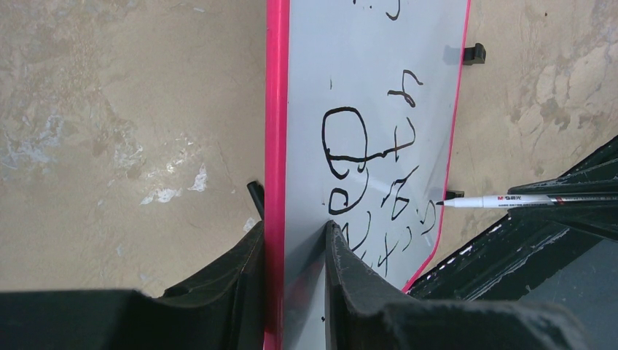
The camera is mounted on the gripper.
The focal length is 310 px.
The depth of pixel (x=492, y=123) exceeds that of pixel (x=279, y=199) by 24.5 cm.
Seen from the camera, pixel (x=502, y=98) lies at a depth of 35.8 cm.
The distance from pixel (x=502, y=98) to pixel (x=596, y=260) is 27.5 cm.
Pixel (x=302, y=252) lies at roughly 13.3 cm from the camera.
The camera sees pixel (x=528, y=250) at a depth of 40.3 cm.
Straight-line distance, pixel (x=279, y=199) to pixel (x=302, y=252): 3.0 cm.
